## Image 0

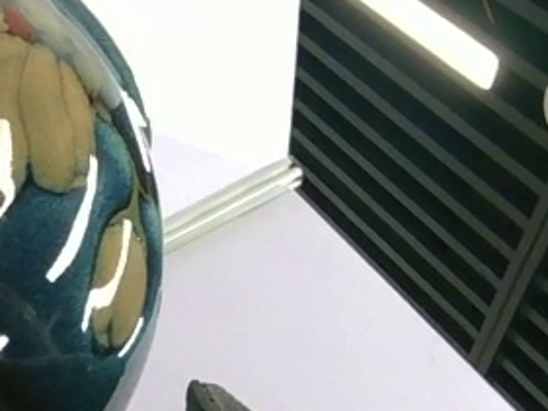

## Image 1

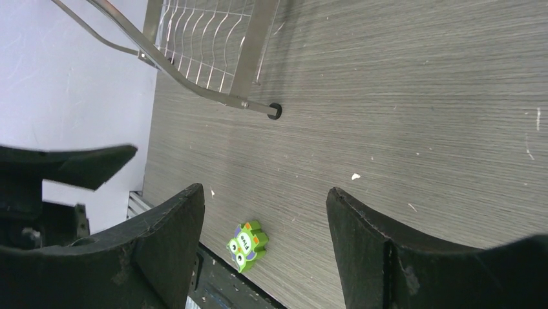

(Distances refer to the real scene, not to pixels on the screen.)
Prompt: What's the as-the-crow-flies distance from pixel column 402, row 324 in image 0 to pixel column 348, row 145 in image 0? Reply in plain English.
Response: Estimated: 6.5 ft.

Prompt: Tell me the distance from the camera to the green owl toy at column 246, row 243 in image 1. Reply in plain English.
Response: Depth: 1.3 ft.

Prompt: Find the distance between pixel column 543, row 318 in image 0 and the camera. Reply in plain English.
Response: Maybe 8.6 ft.

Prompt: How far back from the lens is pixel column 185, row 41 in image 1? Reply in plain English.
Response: 2.0 ft from the camera.

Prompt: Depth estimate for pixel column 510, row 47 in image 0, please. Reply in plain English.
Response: The depth is 7.6 ft.

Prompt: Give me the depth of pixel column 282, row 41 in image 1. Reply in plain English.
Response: Around 1.3 ft.

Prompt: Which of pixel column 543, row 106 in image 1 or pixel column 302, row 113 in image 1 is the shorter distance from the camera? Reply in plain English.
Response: Looks like pixel column 543, row 106 in image 1.

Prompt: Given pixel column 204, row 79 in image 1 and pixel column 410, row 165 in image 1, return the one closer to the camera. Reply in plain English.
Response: The nearer one is pixel column 410, row 165 in image 1.

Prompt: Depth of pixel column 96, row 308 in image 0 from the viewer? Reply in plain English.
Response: It's 0.4 ft away.

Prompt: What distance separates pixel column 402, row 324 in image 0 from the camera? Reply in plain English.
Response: Pixel column 402, row 324 in image 0 sits about 3.5 ft away.

